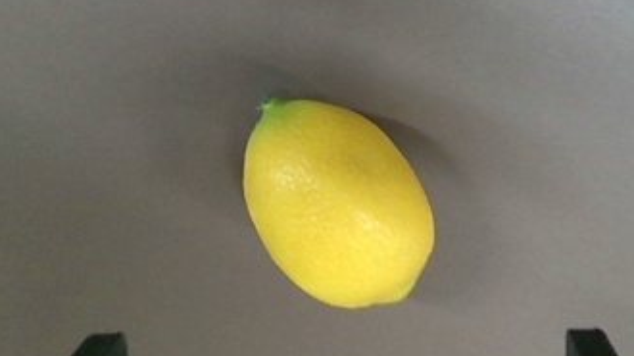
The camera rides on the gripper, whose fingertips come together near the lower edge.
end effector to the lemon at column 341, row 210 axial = 108 mm
